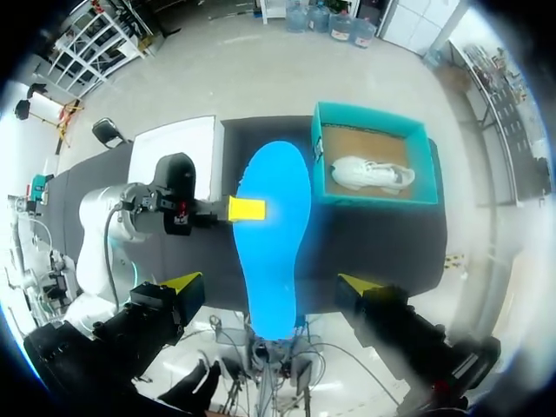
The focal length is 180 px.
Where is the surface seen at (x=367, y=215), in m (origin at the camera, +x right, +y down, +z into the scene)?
(0.326, 0.018, 0.570)

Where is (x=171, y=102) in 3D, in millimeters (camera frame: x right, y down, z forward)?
(-1118, -1200, 1561)

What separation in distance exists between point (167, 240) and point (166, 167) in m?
0.529

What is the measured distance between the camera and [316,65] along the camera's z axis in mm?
1457

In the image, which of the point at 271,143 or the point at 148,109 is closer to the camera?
the point at 271,143

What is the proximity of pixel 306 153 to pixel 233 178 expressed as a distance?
26.4cm

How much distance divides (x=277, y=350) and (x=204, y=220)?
4.603ft

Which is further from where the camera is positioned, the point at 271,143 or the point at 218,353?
the point at 218,353

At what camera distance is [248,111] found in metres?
1.479

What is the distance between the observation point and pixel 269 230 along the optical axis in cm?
20.6

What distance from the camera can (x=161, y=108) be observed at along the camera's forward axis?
157.0 centimetres

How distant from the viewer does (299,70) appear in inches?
57.78

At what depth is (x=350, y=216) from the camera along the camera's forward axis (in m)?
0.575

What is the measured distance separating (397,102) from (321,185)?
6.165 feet

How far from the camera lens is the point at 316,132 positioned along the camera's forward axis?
481 millimetres

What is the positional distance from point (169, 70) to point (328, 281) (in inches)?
110.12

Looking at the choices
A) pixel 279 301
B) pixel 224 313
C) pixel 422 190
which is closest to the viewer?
pixel 279 301

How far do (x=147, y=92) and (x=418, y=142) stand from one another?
2782 millimetres

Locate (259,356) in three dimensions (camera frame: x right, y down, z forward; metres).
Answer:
(-0.093, 1.075, 1.036)

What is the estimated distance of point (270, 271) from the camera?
0.204m

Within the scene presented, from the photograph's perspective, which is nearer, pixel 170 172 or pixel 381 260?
pixel 170 172

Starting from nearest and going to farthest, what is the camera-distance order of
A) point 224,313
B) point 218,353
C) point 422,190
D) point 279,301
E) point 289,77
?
point 279,301 < point 422,190 < point 218,353 < point 224,313 < point 289,77

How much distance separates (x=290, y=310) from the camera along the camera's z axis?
0.202 m
